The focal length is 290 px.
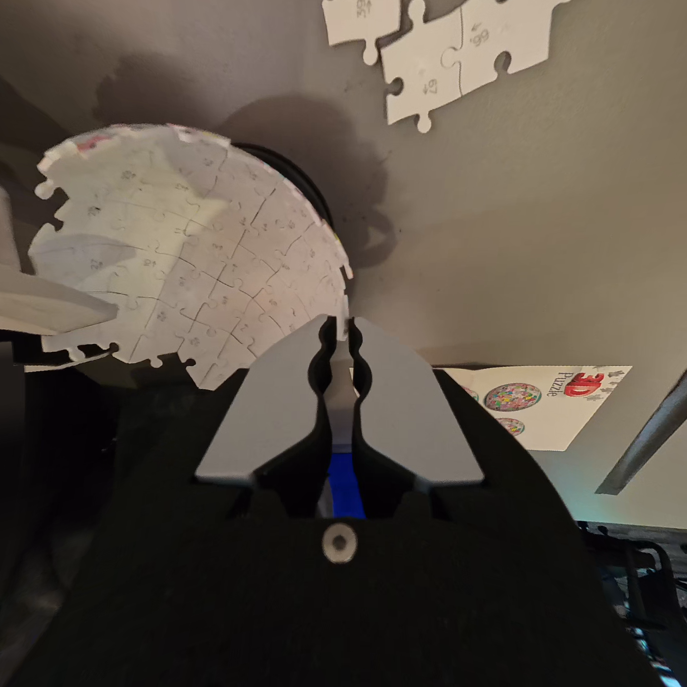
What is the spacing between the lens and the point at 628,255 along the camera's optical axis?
0.503 feet

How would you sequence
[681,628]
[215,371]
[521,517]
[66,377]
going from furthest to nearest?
1. [681,628]
2. [66,377]
3. [215,371]
4. [521,517]

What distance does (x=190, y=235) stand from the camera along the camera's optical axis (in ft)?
0.483

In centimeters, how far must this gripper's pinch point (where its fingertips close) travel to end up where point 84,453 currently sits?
39.6

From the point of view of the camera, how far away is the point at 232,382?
0.088m

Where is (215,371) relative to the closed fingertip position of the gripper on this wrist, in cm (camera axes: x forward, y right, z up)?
(3.1, -7.7, -2.7)

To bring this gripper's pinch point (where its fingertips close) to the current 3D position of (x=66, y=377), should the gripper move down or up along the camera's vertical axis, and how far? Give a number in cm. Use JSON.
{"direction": "down", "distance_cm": 5.1}

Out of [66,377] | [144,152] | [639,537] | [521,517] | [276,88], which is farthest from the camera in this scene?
[639,537]

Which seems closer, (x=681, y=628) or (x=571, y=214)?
(x=571, y=214)

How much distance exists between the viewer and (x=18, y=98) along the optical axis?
0.143 metres

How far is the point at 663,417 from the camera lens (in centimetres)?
24.5

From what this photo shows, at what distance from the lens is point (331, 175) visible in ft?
0.485

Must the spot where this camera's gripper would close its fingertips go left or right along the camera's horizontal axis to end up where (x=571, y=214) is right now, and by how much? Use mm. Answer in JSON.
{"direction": "right", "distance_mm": 114}

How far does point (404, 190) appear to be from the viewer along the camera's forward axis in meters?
0.147

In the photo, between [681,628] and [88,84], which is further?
[681,628]

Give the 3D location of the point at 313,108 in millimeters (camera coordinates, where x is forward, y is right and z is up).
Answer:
(128, -13, 105)

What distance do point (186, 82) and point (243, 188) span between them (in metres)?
0.061

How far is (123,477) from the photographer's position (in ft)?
0.917

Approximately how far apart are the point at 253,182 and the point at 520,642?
141 mm

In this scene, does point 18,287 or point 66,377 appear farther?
point 66,377

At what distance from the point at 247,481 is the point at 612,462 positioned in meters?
0.414

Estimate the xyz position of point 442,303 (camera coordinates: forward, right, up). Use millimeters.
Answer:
(196, 67, 27)

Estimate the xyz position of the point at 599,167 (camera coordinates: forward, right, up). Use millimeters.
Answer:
(128, 114, 78)

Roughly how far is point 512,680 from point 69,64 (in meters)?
0.241

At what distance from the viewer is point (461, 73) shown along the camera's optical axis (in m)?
0.112

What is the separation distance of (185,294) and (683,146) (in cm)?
23.9

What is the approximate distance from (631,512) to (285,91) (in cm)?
62.8
